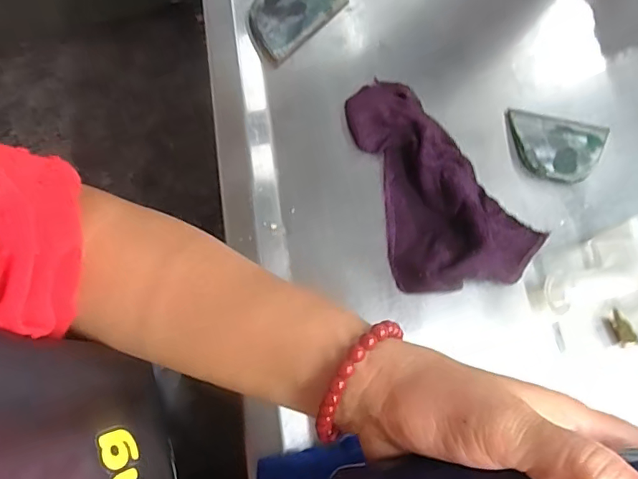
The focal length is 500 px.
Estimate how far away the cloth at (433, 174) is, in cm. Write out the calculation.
Edges: (346, 100), (516, 282)
Actual size ≈ 19.1 cm
Apparent size = √((516 - 346)² + (282 - 100)²) = 249 px
Distance = focal length · actual size / apparent size = 500 · 19.1 / 249 = 38.4 cm
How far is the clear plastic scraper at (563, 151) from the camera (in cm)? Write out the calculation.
Edges: (505, 118), (607, 139)
Actual size ≈ 8.6 cm
Apparent size = √((607 - 505)² + (139 - 118)²) = 104 px
Distance = focal length · actual size / apparent size = 500 · 8.6 / 104 = 41.3 cm
